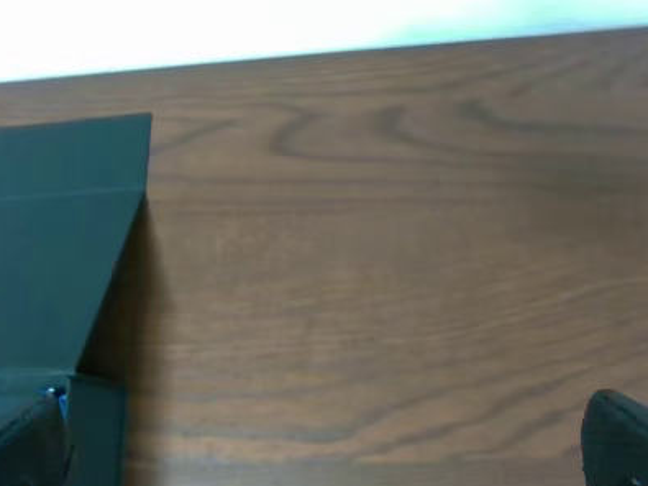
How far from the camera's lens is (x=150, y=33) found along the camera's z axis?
18.98 inches

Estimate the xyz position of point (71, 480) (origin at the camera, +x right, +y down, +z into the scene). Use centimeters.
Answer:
(-15.9, 15.0, 33.3)

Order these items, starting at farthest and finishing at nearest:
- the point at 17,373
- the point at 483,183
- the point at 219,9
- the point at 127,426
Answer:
the point at 219,9 → the point at 483,183 → the point at 127,426 → the point at 17,373

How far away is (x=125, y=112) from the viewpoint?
491 millimetres

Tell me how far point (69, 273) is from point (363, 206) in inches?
9.13

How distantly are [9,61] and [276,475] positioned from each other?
1.496 ft

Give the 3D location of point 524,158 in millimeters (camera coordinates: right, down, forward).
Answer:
(164, -69, 436)

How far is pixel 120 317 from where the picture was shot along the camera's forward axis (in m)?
0.424

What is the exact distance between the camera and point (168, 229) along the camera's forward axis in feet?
1.464

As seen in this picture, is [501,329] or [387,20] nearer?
[501,329]

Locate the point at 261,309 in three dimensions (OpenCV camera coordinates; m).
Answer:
(-0.048, 0.052, 0.415)

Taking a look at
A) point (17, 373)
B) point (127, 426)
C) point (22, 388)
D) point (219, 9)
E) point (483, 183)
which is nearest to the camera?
point (17, 373)

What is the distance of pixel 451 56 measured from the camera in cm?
47.5

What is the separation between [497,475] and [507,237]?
0.564 feet

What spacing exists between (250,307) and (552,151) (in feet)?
0.901

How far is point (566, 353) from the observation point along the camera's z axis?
15.04 inches

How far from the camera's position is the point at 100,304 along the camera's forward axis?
14.45 inches

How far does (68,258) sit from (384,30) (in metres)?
0.334

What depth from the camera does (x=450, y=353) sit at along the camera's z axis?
0.390m

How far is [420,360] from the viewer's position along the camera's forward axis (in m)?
0.390

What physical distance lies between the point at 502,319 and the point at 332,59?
0.894ft

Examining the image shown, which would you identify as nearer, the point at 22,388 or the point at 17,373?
the point at 17,373

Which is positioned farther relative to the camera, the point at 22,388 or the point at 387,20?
the point at 387,20
